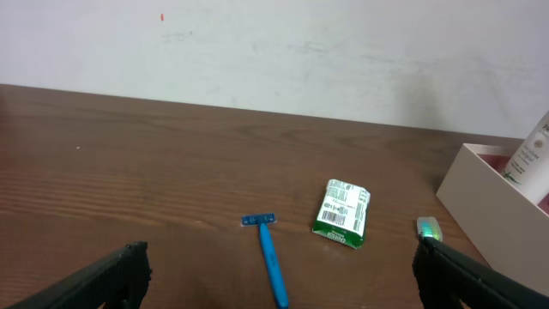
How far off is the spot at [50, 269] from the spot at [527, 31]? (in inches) Somewhere around 32.7 inches.
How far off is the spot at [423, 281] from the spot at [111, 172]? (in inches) Somewhere around 15.9 inches.
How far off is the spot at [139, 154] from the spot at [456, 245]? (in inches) Somewhere around 17.9 inches.
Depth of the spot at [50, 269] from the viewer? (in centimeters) That's 25.6 centimeters.
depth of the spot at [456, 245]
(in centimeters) About 33.9 centimeters.
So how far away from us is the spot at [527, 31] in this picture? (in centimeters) 53.9 centimeters.
